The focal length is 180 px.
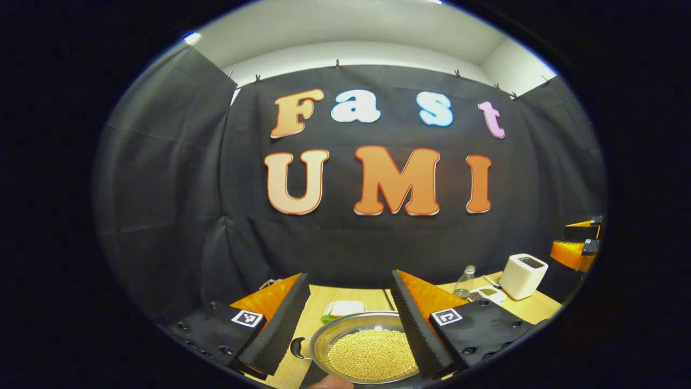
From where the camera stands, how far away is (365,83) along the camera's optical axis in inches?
27.90

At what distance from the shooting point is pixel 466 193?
23.87 inches

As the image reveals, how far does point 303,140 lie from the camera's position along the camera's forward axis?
72.4cm

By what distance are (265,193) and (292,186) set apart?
152mm

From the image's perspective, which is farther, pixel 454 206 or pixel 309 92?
pixel 309 92

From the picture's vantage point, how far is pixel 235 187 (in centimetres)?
75.3

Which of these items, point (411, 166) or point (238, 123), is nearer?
point (411, 166)

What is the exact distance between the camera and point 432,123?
24.94 inches

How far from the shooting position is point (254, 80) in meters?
0.871

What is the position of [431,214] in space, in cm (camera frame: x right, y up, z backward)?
(35.4, -9.0, -63.7)

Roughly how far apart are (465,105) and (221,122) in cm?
136.3

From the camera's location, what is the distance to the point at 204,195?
0.626 meters

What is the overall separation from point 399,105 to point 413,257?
77.8 centimetres

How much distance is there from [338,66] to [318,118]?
0.465m

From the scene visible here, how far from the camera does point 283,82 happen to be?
0.798m

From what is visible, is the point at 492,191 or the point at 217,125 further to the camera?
the point at 217,125

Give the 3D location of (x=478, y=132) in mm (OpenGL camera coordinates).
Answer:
(650, 342, -590)

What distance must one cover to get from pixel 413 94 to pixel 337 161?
1.804 ft

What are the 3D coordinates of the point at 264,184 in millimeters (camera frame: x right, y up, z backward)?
(-378, 56, -756)

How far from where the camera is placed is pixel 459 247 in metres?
0.621

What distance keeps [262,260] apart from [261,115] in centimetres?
89.5
